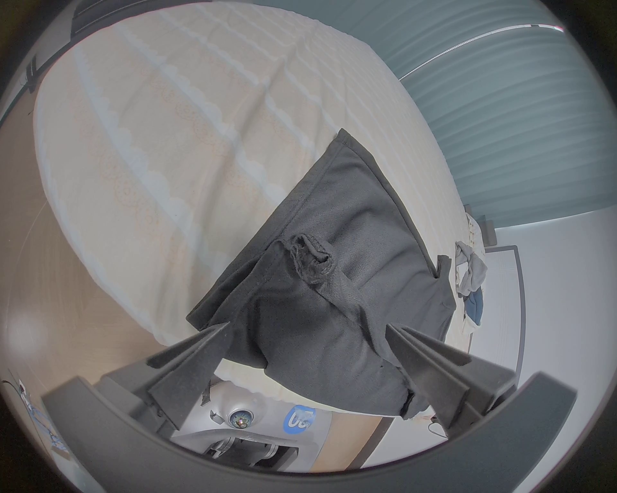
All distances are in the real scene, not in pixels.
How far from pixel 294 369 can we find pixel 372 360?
0.114 m

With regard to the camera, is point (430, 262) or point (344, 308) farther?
point (430, 262)

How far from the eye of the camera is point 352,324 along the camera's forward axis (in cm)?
16.2

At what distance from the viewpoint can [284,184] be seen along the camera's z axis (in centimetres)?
14.8

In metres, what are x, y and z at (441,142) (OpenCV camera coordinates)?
(1.165, -0.905, 1.047)

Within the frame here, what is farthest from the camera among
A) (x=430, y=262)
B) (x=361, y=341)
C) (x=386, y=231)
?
(x=430, y=262)

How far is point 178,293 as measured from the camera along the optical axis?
0.091 metres

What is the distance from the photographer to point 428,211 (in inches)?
14.98

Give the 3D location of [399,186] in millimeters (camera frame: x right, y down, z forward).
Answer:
(178, -117, 287)

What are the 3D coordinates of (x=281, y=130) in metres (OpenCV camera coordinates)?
(-0.028, -0.123, 0.152)

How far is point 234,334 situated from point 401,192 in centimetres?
34.5

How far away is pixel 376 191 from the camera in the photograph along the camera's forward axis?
217mm

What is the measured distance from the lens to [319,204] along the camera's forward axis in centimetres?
16.1

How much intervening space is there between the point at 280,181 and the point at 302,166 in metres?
0.035

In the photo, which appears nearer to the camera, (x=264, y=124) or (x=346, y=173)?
(x=264, y=124)

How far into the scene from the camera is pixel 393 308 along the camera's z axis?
21.6 centimetres

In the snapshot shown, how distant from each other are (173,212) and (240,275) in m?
0.066

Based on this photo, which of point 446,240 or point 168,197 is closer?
point 168,197

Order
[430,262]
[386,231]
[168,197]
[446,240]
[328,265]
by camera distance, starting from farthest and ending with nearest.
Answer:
[446,240]
[430,262]
[386,231]
[328,265]
[168,197]

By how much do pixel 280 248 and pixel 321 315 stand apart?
70mm

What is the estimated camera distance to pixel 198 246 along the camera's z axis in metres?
0.102

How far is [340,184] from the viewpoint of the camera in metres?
0.181

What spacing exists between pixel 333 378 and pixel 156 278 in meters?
0.182
